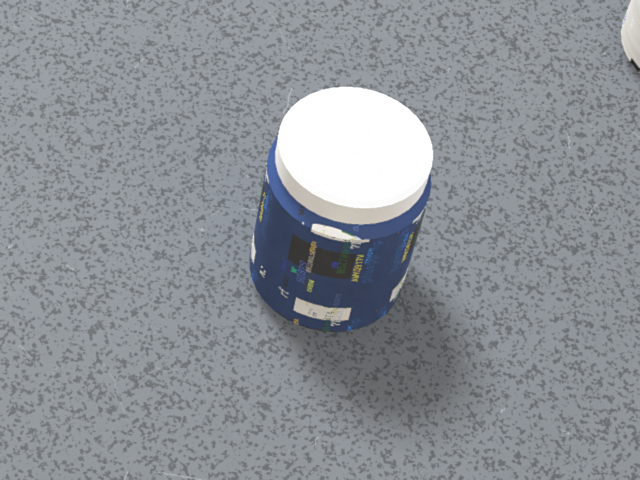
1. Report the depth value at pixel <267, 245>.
Around 808mm.
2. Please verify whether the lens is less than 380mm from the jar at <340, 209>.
no
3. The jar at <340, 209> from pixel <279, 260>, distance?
I get 52mm.
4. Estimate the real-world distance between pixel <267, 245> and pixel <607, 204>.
I'd say 188mm.
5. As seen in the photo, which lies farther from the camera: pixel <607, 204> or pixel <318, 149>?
Looks like pixel <607, 204>.
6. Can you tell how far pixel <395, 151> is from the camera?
I'd say 780mm.
